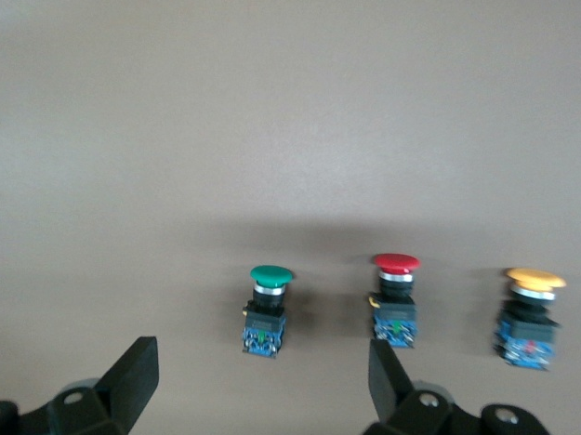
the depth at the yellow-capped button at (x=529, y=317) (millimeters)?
around 301 mm

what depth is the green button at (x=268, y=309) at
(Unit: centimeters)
around 33.1 cm

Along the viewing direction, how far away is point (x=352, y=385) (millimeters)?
around 349 mm

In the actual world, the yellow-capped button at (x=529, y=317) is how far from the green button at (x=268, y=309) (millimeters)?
around 224 mm

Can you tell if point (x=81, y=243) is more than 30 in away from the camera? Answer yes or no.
no

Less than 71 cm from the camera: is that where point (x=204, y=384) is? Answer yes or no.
yes

